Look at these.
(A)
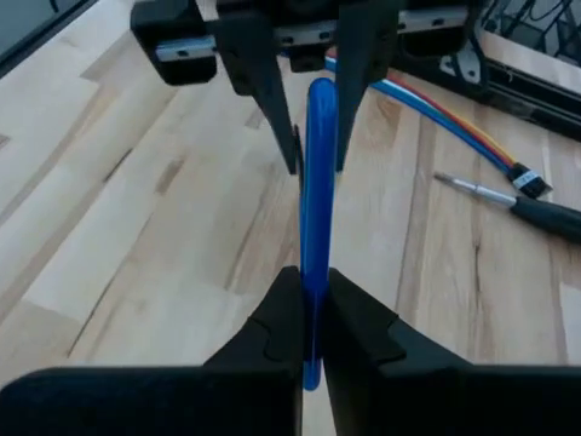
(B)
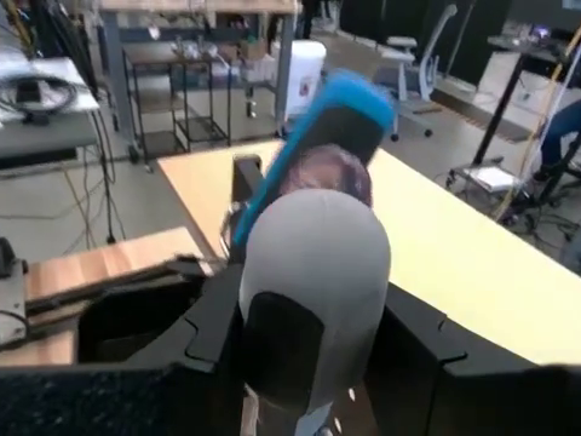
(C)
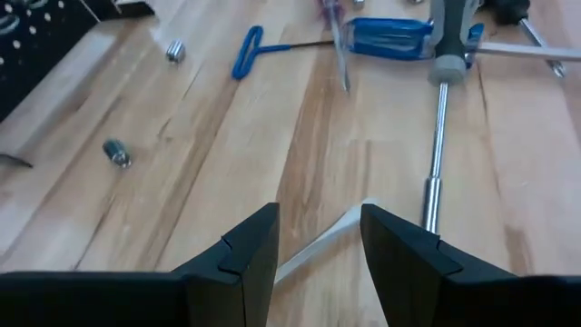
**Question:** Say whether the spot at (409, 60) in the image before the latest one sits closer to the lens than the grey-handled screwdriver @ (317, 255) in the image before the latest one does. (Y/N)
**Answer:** N

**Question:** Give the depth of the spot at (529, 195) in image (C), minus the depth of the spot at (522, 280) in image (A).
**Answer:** -19.2 centimeters

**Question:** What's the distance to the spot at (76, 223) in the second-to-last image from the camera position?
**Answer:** 209.2 centimeters

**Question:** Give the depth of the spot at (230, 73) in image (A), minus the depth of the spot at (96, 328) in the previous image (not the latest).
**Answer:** -7.9 centimeters

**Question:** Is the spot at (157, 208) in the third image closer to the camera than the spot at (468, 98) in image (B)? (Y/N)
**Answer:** Y

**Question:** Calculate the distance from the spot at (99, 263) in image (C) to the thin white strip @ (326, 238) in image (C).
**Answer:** 16.6 centimeters

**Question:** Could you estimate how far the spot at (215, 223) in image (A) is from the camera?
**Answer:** 31.1 centimeters

